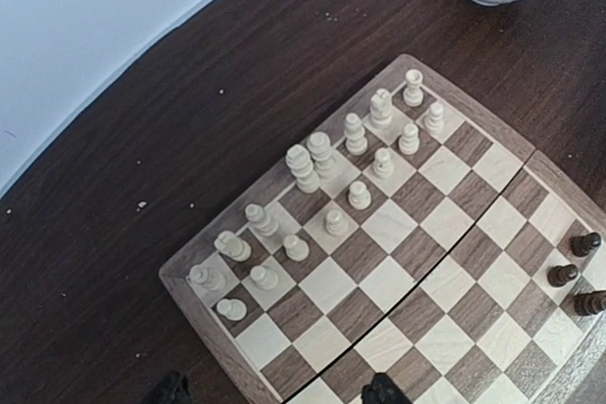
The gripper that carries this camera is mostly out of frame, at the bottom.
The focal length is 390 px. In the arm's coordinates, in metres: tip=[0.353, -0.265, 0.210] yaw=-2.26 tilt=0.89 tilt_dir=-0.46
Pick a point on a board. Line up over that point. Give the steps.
Board: at (454, 245)
Where the gripper would land: (341, 371)
Offset right in the picture ~ 0.084 m
Offset up in the picture ~ 0.081 m
Picture right, in the arm's axes = (cos(yaw), sin(yaw)) = (cos(-2.26), sin(-2.26)) = (-0.636, -0.772)
Picture up, in the arm's axes = (-sin(yaw), cos(yaw)) = (0.772, -0.636)
Move = offset right * picture right + offset up * picture up = 0.084 * (-0.636, -0.772) + 0.081 * (0.772, -0.636) = (0.009, -0.116) m
Goal = tip + move = (0.353, -0.265) + (0.009, -0.116) = (0.362, -0.381) m
Distance to move = sqrt(0.009**2 + (-0.116)**2) = 0.116 m
Lined up to begin with (within 0.02 m)? 0.116 >= 0.02, so no
